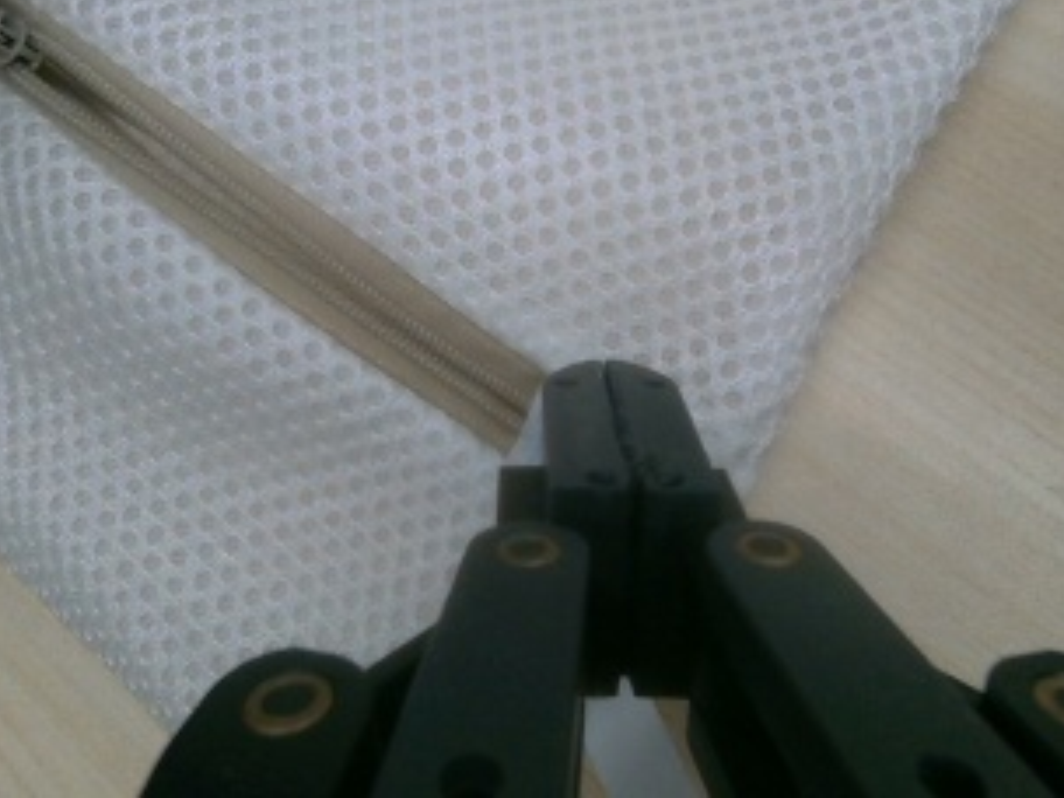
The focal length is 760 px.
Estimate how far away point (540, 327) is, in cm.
9.8
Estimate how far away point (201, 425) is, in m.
0.100
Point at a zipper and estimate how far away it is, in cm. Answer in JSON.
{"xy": [295, 250], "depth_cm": 10.4}
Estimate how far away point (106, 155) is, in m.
0.112
